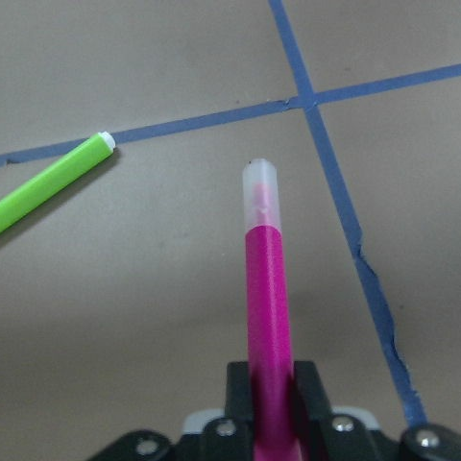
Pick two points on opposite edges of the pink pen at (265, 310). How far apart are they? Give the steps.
True span ≈ 1.4 cm
Opposite edges: (247, 311), (287, 309)
Span in pixels = sqrt((287 - 247)^2 + (311 - 309)^2) = 40 px
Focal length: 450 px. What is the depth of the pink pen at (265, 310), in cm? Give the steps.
Depth = focal length * true span / span in pixels = 450 * 1.4 / 40 = 15.8 cm
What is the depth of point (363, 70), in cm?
30.5
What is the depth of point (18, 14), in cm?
36.1
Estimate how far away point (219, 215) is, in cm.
26.4
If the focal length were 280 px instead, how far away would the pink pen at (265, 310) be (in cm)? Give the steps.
Depth = focal length * true span / span in pixels = 280 * 1.4 / 40 = 9.8 cm
